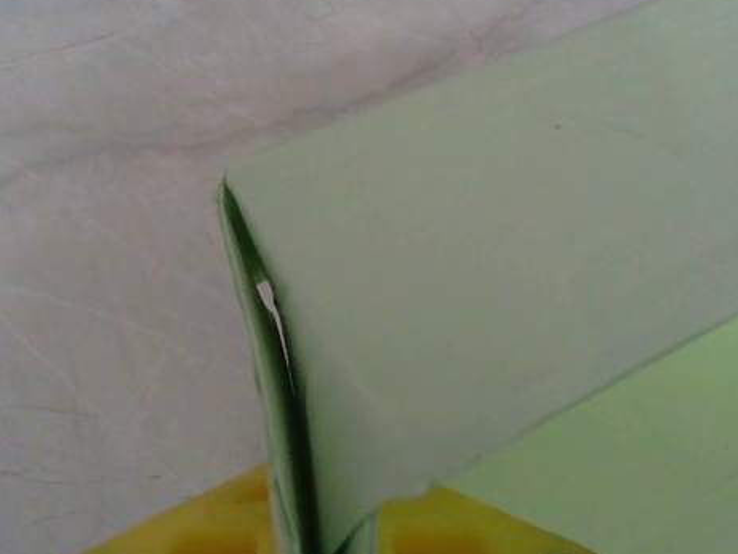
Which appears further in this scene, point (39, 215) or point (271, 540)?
point (39, 215)

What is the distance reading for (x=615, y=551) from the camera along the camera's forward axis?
162 millimetres

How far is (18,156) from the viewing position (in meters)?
0.187

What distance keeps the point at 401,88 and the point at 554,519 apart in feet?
0.457

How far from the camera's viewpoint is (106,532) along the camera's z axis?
15.2cm

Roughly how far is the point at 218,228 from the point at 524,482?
11.1 cm

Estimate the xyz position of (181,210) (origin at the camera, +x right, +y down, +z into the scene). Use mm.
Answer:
(-57, -20, 187)

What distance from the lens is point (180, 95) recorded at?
0.202 m

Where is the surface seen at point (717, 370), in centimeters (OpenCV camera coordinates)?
(9.9, 2.7, 18.7)

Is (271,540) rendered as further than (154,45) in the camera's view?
No

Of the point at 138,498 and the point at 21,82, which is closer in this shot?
the point at 138,498

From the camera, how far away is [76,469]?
15.7 centimetres

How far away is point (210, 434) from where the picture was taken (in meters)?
0.164

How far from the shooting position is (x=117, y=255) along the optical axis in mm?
179

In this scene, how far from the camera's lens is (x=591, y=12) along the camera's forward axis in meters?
0.235

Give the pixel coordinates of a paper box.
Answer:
(540, 242)

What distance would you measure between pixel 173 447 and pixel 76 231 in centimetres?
7.1

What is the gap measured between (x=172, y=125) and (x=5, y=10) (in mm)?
78
